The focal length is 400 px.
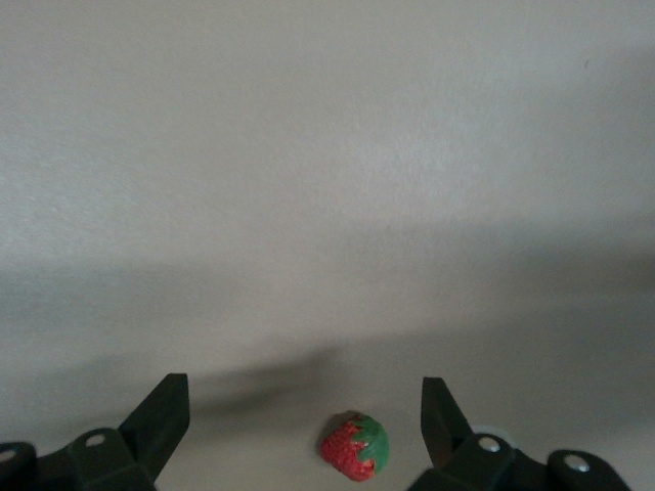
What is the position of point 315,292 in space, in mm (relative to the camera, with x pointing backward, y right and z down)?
(-220, -8, 23)

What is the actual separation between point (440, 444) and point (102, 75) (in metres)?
0.222

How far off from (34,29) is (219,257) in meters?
0.140

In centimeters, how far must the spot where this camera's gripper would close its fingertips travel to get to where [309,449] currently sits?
8.0

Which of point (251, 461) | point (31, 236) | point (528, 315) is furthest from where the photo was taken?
point (528, 315)

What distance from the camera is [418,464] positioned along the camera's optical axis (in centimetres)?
23.6

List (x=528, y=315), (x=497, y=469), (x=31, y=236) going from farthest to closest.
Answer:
(x=528, y=315)
(x=31, y=236)
(x=497, y=469)

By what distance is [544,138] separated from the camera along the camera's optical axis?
23.4 centimetres

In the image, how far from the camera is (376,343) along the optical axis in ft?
0.744

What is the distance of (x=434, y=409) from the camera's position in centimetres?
13.1

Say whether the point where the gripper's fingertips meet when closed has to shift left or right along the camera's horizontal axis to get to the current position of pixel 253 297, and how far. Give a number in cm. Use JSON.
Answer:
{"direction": "left", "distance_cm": 3.1}

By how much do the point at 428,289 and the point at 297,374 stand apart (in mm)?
89

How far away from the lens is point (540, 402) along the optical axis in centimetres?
24.5

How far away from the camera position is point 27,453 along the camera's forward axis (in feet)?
0.329

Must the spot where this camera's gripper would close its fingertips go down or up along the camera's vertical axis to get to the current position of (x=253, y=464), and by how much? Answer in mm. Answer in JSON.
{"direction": "down", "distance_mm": 58}

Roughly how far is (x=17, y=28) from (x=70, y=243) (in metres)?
0.105

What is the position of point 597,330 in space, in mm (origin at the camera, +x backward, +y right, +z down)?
(-248, 168, 51)

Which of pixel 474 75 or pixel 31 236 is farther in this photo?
pixel 474 75

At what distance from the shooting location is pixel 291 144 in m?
0.212

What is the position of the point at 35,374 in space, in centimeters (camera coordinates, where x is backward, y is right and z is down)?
(-20.0, -15.0, 6.4)

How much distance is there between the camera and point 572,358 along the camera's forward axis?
24.7 centimetres

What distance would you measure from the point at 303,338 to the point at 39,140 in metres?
0.166

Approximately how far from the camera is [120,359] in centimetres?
20.6

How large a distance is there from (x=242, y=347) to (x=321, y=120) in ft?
0.428

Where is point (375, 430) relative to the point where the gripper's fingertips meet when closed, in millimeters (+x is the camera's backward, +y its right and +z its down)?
(-46, 34, 34)

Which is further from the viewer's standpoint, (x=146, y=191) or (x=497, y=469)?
(x=146, y=191)
